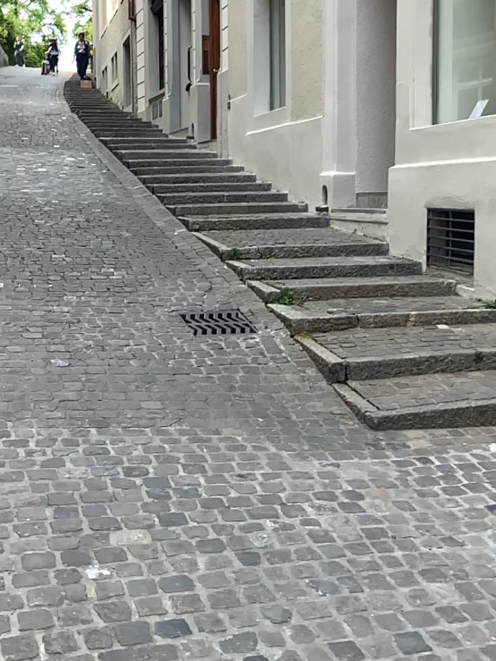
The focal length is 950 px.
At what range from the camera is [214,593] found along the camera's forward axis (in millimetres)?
2785

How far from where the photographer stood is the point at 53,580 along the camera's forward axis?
2782 millimetres

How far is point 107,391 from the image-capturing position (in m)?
4.30

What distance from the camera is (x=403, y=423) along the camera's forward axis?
4.32 metres

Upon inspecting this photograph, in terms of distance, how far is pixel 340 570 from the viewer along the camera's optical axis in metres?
2.97

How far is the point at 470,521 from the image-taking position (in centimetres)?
338

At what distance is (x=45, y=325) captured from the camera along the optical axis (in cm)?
509

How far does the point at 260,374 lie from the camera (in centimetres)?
482

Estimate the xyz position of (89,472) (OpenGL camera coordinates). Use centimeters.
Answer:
(-56, -50, -348)

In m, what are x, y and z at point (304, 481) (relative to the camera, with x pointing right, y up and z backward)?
(0.21, -0.56, -3.62)

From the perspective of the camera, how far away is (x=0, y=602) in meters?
2.66
